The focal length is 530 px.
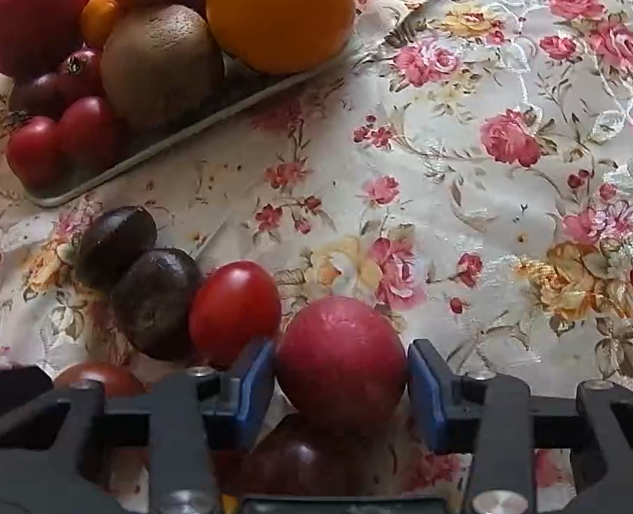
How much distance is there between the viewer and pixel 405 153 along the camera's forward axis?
0.197 m

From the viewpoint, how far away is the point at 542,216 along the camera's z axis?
0.565 ft

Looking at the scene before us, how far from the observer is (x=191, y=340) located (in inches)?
7.11

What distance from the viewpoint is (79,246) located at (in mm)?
194

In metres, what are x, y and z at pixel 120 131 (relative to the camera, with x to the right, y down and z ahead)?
(-0.088, -0.055, 0.224)

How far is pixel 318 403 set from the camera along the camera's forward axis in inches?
5.01

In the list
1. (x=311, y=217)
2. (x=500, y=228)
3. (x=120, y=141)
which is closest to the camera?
(x=500, y=228)

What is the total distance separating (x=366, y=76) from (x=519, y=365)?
0.134 meters

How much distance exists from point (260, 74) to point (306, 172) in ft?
0.182

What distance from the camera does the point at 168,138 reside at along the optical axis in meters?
0.225

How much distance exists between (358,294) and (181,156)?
107mm

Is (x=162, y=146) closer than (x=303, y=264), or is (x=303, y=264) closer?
(x=303, y=264)

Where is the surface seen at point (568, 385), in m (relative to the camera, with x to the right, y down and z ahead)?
(0.078, 0.041, 0.150)

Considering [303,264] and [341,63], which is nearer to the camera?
[303,264]

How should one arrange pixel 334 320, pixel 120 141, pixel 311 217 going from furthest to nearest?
1. pixel 120 141
2. pixel 311 217
3. pixel 334 320

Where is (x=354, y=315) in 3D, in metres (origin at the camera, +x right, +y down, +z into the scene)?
(0.009, 0.014, 0.131)

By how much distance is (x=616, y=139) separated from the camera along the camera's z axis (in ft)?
0.575

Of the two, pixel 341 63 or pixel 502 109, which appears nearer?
pixel 502 109

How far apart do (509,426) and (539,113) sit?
0.149m

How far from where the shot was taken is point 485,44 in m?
0.208

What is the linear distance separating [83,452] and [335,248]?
0.425 feet

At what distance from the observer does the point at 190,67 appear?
20.7 cm

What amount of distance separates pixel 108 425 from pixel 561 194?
0.159 meters
